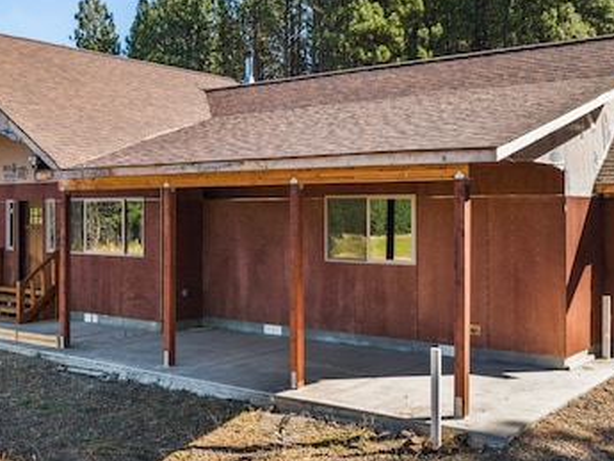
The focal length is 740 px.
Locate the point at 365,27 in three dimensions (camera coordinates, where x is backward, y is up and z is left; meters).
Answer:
(-25.36, 6.93, -1.95)

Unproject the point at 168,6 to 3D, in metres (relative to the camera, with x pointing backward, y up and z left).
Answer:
(-33.64, 10.51, 6.50)

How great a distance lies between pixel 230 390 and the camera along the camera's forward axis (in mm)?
8899

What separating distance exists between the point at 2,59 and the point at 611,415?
1119cm

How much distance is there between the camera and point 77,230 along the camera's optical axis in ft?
45.7

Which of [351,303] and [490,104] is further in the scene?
[351,303]

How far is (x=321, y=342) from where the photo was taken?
11.7 m

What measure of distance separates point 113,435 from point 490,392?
14.2ft

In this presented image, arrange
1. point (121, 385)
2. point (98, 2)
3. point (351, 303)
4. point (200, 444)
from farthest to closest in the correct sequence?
point (98, 2)
point (351, 303)
point (121, 385)
point (200, 444)

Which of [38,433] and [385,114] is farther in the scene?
[385,114]

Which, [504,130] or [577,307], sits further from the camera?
[577,307]

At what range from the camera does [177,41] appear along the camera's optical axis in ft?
109

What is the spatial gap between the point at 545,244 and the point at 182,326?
6.13 meters

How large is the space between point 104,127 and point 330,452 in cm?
708

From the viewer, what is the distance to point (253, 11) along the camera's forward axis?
102 feet

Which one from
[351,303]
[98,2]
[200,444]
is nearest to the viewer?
[200,444]

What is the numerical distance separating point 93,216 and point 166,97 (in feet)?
10.2

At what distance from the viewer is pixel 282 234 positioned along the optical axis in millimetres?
12282

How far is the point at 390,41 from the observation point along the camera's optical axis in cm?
2632

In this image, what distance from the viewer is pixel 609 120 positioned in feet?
38.0

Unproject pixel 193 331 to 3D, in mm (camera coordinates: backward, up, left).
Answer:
(-12682, -1759, 1991)

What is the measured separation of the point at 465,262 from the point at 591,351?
177 inches

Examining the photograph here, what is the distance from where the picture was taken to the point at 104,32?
37.6m
